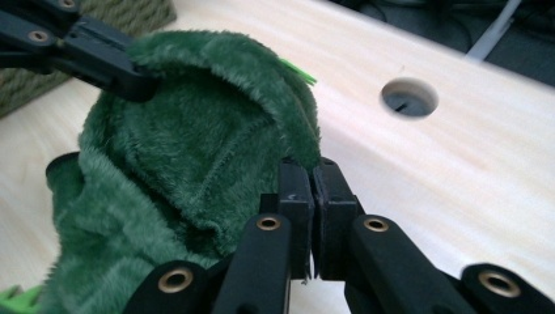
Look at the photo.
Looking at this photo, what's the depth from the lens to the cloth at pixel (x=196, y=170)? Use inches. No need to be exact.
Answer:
6
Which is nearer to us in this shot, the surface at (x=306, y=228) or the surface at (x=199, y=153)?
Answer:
surface at (x=306, y=228)
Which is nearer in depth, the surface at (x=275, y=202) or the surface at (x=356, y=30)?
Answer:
surface at (x=275, y=202)
